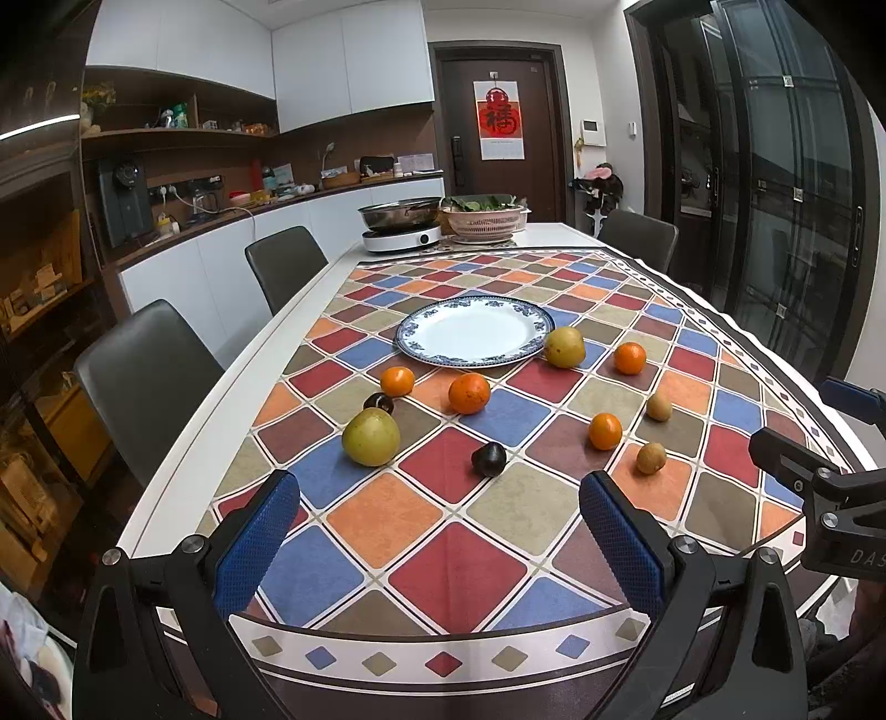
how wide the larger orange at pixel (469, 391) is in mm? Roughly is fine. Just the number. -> 39
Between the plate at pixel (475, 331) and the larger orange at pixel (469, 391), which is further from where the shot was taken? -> plate
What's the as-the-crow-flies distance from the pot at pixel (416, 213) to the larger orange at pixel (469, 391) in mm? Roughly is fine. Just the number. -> 760
